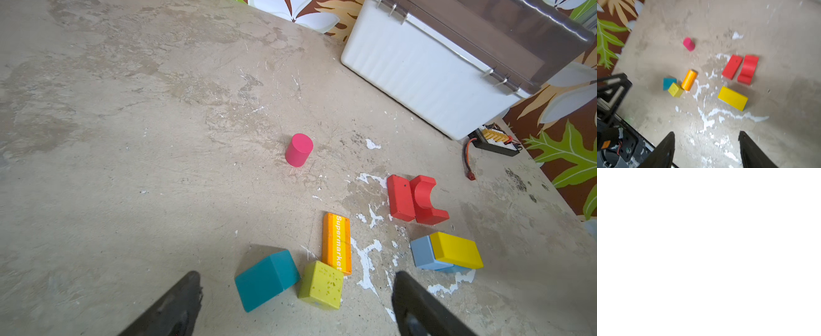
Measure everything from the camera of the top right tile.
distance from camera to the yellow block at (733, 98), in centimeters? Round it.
~20 centimeters

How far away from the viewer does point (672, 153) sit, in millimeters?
~90 millimeters

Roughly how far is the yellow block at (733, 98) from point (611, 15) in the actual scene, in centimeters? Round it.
~69 centimeters

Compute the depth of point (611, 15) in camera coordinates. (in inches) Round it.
~18 inches

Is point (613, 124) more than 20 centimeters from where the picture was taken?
yes

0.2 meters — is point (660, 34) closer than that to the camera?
no

